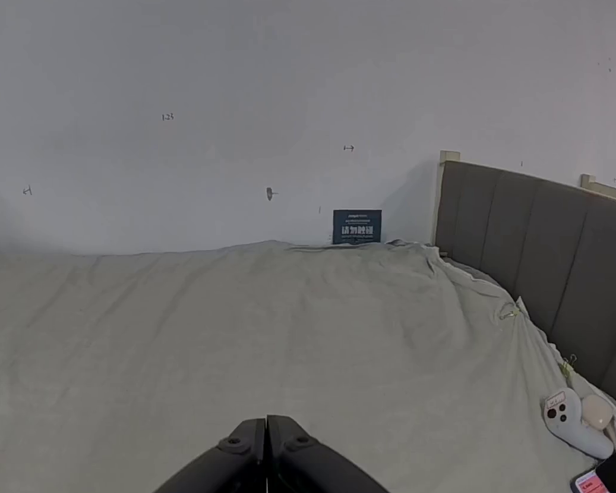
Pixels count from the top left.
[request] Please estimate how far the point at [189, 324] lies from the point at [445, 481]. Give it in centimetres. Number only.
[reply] 52.9
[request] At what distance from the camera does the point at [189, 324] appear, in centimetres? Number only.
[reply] 63.3
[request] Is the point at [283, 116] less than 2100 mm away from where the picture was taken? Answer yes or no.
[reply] yes
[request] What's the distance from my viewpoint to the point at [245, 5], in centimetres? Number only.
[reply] 95.4
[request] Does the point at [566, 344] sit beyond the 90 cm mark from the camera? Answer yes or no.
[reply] no
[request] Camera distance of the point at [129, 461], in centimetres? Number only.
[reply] 32.1
